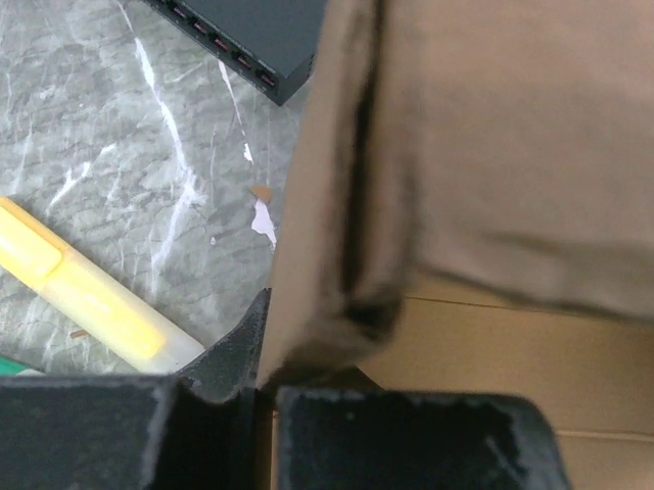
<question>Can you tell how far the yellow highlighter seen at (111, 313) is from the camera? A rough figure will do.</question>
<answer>7 inches</answer>
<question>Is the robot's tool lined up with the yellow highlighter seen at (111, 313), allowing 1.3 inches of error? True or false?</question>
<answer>False</answer>
